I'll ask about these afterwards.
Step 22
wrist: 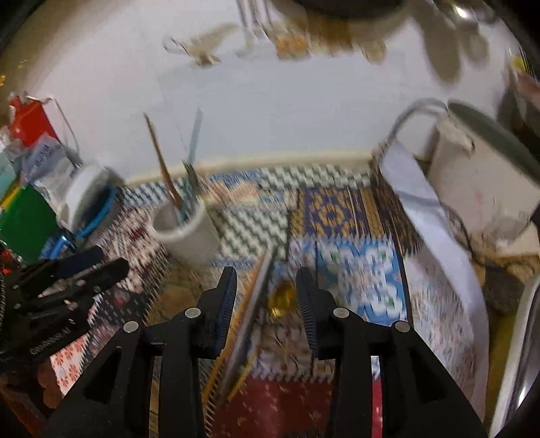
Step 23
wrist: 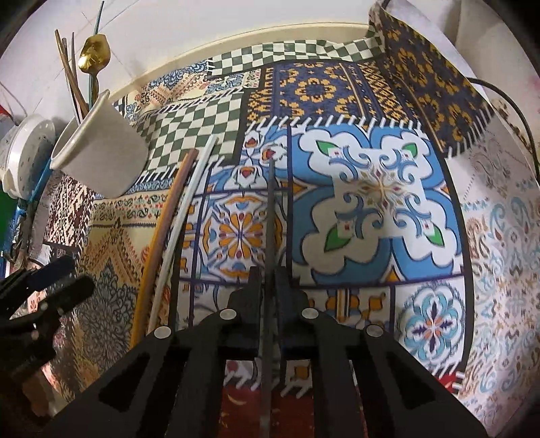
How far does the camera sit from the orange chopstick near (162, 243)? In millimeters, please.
154 mm
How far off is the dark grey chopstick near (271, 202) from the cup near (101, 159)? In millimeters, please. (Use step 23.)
162 mm
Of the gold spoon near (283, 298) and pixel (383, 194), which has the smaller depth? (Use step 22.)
the gold spoon near (283, 298)
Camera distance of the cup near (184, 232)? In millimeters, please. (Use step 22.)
252 mm
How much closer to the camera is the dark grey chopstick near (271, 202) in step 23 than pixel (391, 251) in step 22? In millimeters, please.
137 mm
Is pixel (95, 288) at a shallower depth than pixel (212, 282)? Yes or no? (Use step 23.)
no
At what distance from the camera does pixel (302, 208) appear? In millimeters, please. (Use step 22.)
362 mm
